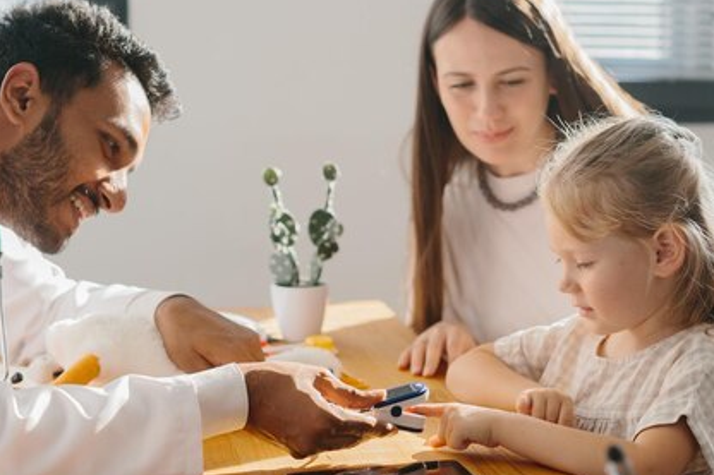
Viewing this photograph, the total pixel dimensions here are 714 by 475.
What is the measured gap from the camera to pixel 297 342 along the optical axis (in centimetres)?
202

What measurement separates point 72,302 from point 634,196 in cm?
92

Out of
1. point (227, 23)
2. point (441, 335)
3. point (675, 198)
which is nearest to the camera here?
point (675, 198)

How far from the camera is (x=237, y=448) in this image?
4.72 ft

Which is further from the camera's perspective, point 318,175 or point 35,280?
point 318,175

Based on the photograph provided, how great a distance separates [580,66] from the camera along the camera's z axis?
2073 mm

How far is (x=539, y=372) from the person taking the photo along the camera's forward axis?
1.74 metres

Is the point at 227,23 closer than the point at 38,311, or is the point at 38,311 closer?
the point at 38,311

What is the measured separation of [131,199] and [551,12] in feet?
3.63

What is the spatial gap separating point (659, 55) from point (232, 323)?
1696mm

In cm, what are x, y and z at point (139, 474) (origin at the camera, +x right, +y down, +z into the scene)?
(-22, 23, 128)

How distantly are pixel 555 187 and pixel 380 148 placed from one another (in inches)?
55.4

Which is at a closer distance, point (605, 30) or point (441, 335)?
point (441, 335)

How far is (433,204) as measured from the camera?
2.20 m

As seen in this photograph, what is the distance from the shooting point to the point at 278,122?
2848 mm

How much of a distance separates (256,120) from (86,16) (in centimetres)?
118

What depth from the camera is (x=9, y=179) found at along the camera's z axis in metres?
1.62

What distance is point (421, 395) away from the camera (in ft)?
4.82

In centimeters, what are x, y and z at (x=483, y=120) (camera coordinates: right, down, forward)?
(20, -19, 205)

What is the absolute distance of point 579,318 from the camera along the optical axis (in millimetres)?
1662

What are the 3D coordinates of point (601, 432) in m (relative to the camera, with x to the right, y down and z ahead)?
(0.28, 0.22, 1.48)

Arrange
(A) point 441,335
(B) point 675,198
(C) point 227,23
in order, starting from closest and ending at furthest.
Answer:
(B) point 675,198, (A) point 441,335, (C) point 227,23

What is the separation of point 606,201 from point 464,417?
0.30m
